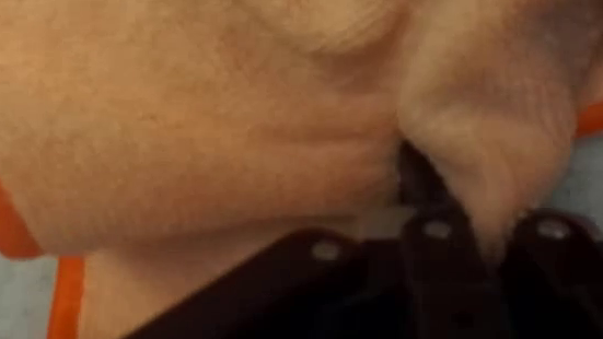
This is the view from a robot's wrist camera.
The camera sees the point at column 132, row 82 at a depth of 15.0 centimetres.
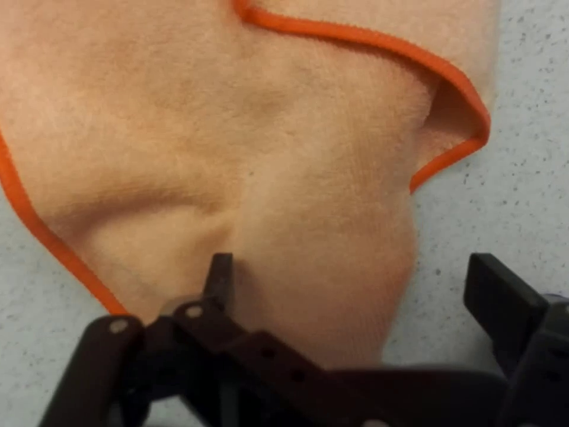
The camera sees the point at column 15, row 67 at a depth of 14.5 centimetres.
